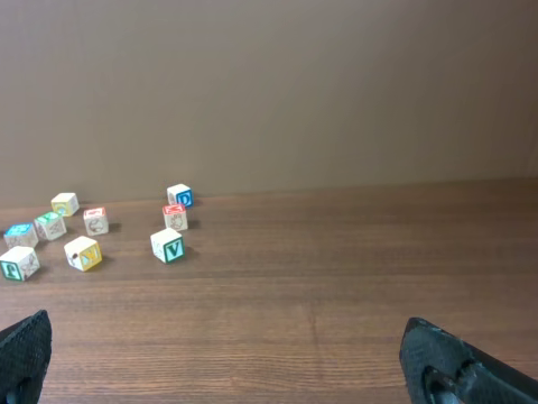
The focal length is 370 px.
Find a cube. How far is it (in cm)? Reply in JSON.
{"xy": [19, 263], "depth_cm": 43.5}
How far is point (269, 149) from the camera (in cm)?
59.0
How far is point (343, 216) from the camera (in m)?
0.52
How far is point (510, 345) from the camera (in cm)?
30.4
